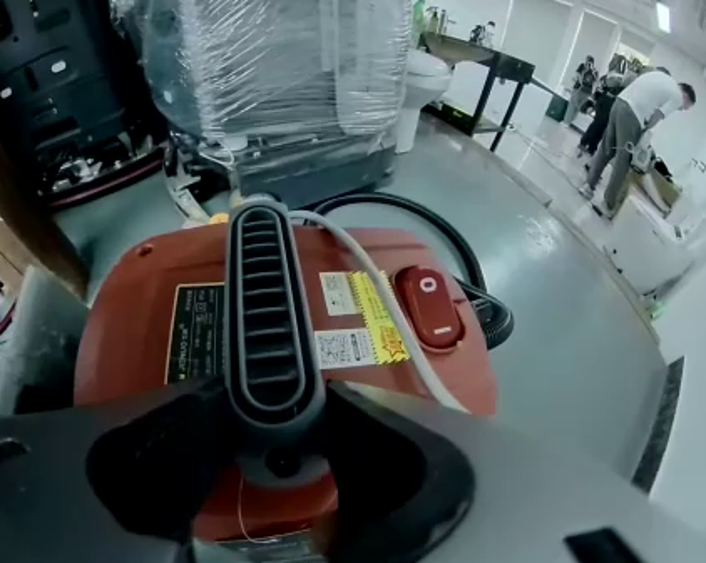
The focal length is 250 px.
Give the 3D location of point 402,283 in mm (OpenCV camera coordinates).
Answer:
(30, 1, 156)

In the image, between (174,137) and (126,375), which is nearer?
(126,375)

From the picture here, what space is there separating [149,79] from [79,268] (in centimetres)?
58.9

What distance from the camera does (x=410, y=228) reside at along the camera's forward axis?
84.6 cm

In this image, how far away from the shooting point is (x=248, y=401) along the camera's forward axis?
0.076m

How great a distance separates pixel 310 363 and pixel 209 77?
540mm

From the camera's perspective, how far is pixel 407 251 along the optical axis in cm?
17.5

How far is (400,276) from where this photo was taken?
159mm

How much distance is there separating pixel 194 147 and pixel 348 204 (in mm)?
518

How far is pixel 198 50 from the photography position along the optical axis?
0.289m

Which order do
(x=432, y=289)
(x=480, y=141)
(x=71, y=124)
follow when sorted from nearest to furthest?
1. (x=432, y=289)
2. (x=71, y=124)
3. (x=480, y=141)

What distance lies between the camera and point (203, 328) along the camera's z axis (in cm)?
10.9

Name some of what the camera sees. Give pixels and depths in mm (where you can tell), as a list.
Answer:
- person (624, 126)
- black ribbed handle (273, 311): 93 mm

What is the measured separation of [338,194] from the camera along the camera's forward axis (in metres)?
0.796

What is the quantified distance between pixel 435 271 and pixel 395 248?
30mm

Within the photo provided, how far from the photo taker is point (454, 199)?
0.991m

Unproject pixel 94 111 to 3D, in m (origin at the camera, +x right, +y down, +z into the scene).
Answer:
(-0.841, -0.583, 0.446)

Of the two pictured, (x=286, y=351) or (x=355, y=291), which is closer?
(x=286, y=351)
